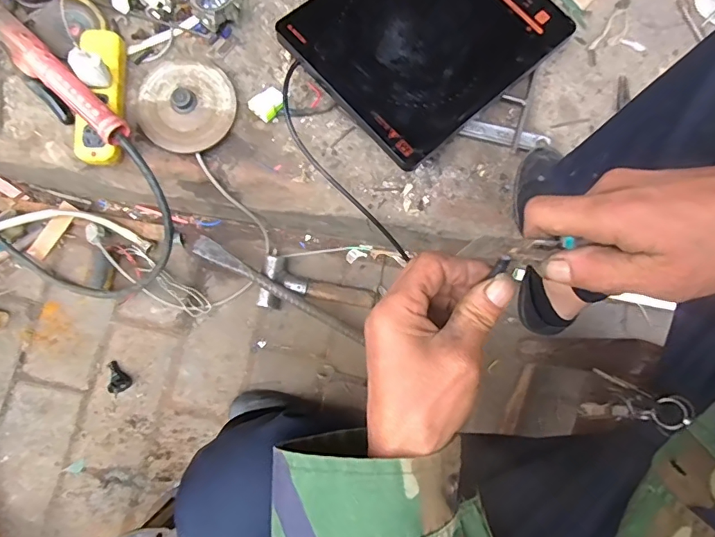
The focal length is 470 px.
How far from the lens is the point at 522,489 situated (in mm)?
375

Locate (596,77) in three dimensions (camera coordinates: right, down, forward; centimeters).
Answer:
(38.0, -30.4, 73.5)

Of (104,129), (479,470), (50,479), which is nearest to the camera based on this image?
(479,470)

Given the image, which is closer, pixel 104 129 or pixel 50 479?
pixel 104 129

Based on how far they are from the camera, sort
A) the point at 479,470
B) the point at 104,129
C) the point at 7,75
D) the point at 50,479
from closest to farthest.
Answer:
the point at 479,470 < the point at 104,129 < the point at 7,75 < the point at 50,479

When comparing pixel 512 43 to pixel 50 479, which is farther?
pixel 50 479

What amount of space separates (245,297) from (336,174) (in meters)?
0.283

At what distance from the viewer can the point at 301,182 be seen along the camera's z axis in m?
0.698

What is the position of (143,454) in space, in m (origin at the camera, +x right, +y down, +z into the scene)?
(-0.354, 0.306, 0.779)

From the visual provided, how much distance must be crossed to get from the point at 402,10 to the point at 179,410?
71.9 cm

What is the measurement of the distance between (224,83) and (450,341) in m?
0.584

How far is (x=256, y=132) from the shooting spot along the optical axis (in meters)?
0.701

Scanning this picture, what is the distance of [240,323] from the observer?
0.812 m

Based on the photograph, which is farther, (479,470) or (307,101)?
(307,101)

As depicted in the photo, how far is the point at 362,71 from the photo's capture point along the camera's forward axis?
24.86 inches

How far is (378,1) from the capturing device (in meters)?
0.662

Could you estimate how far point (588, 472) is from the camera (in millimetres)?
389

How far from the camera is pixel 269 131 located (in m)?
0.700

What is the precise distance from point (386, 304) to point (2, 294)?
816mm

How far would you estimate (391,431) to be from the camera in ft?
0.881

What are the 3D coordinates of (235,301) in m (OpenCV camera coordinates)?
(-0.213, 0.057, 0.815)

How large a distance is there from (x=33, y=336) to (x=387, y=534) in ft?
2.560

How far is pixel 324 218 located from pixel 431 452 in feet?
1.680
